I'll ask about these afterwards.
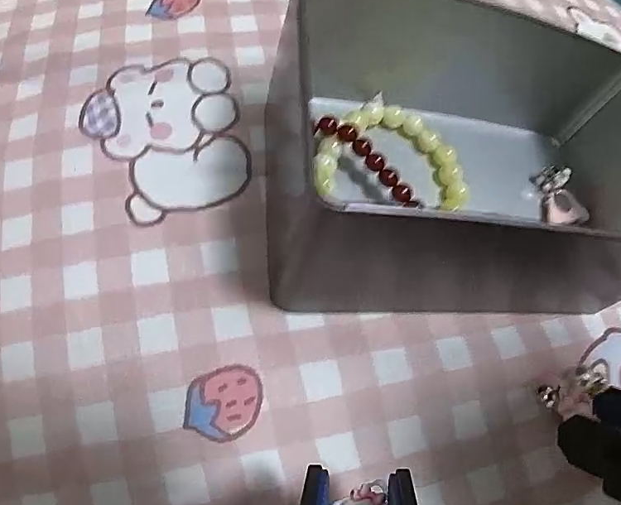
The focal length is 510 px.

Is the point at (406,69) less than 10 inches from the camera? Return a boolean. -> true
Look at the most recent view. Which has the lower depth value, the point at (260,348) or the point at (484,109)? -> the point at (260,348)
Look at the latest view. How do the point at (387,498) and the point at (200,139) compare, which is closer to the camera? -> the point at (387,498)
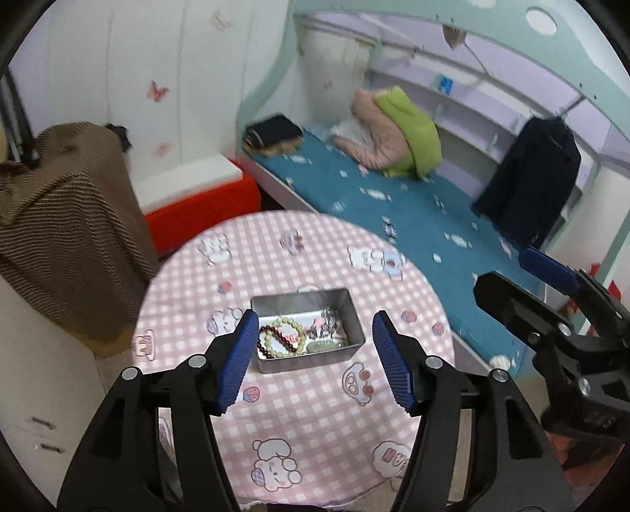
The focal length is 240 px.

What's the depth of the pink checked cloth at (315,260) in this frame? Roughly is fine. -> 19 inches
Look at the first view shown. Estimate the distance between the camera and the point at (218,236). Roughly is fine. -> 7 inches
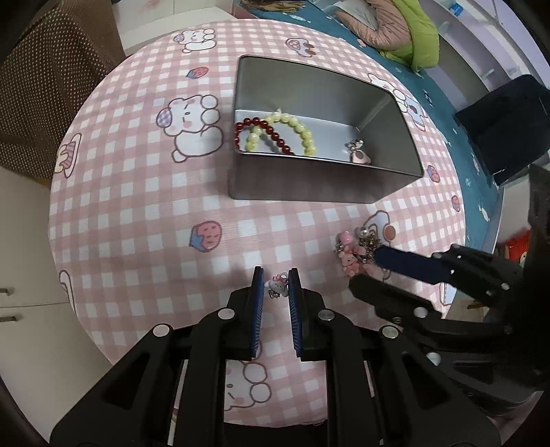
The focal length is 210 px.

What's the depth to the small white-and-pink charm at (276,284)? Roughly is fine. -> 5 inches
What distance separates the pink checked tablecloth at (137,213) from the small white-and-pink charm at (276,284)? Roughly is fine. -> 5 inches
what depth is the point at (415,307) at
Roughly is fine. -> 3 inches
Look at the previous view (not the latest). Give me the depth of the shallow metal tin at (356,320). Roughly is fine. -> 13 inches
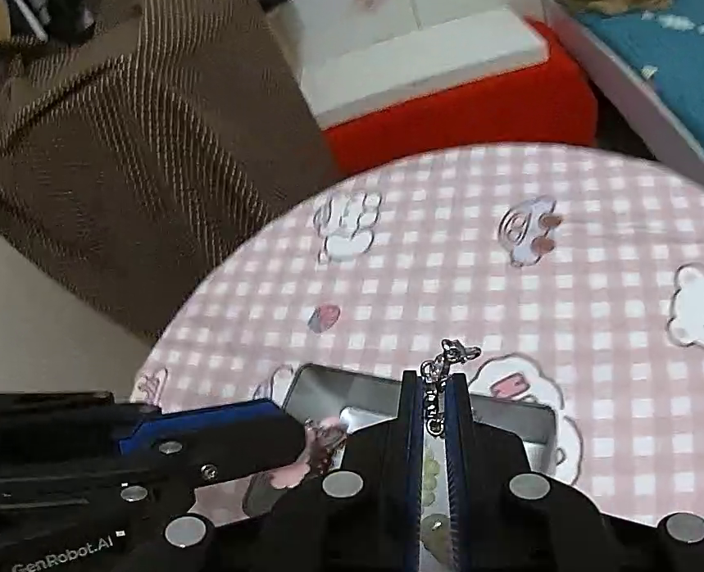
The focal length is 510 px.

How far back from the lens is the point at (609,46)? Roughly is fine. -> 38 inches
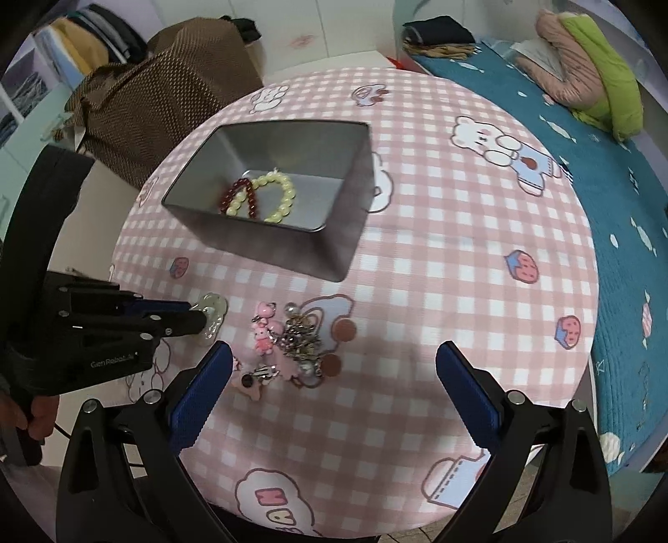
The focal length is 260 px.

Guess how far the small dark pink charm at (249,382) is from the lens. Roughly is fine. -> 6 inches
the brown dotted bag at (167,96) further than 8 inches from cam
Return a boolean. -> true
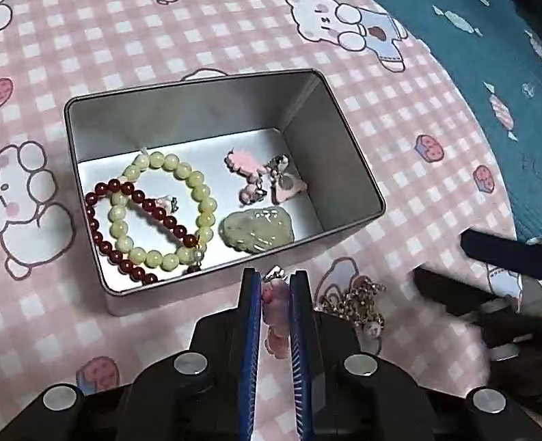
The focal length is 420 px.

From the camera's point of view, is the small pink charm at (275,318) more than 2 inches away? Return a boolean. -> true
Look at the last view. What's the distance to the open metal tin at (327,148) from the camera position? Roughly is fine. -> 10 inches
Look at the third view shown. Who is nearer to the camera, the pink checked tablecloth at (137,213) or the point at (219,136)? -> the pink checked tablecloth at (137,213)
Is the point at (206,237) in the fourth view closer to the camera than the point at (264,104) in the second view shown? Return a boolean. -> true
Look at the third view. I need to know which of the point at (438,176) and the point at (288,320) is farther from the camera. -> the point at (438,176)
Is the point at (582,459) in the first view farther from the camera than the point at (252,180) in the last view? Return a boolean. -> false
